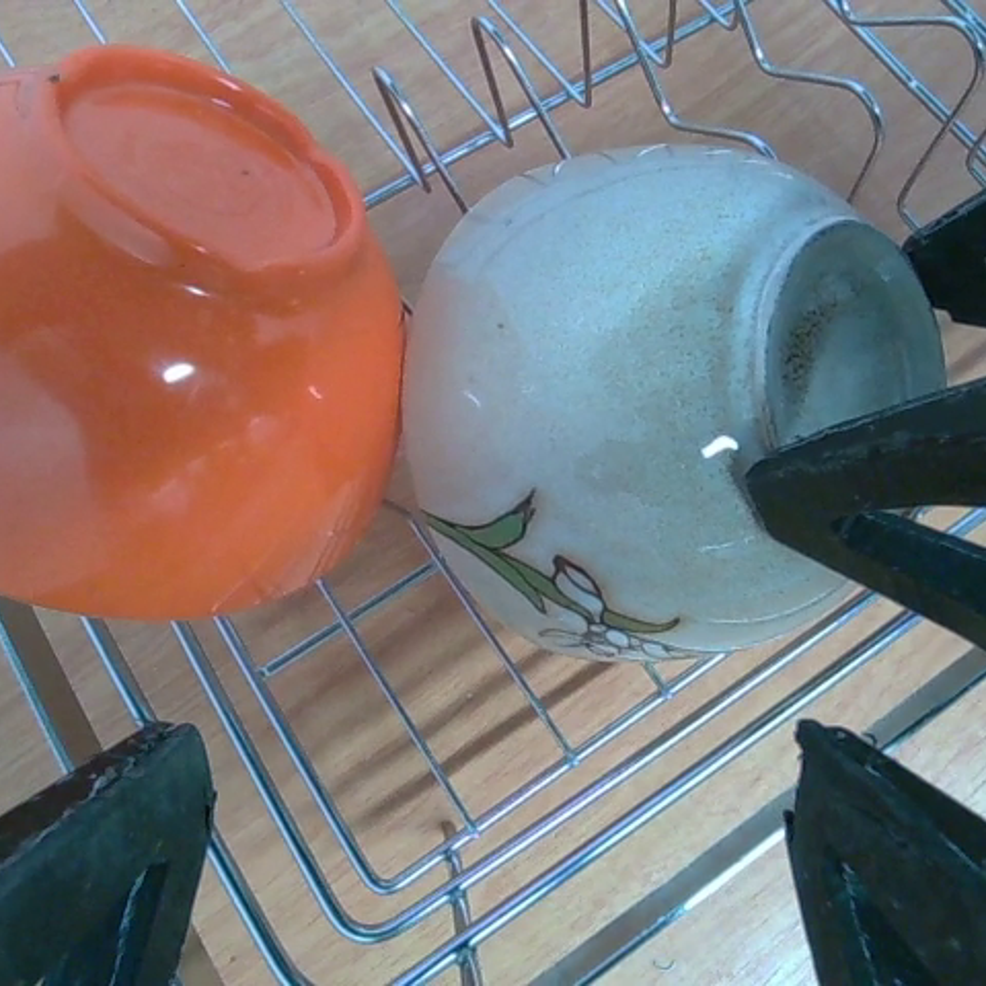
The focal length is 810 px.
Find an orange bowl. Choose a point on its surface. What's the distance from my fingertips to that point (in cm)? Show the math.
Where the fingertips would meet: pixel (496, 771), depth ~ 9.5 cm
Orange bowl: pixel (120, 317), depth ~ 12.0 cm
Ahead = object depth - fingertip depth = 12.0 - 9.5 = 2.5 cm
Right of the fingertips ~ -5.6 cm
Down from the fingertips ~ -5.9 cm
Total distance = sqrt(ahead**2 + right**2 + down**2) = sqrt(2.5**2 + (-5.6)**2 + (-5.9)**2) = 8.5 cm
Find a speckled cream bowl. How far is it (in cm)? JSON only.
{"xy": [646, 317], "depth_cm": 13.1}
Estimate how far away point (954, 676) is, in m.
0.24
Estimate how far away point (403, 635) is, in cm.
23.9
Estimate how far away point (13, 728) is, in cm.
22.9
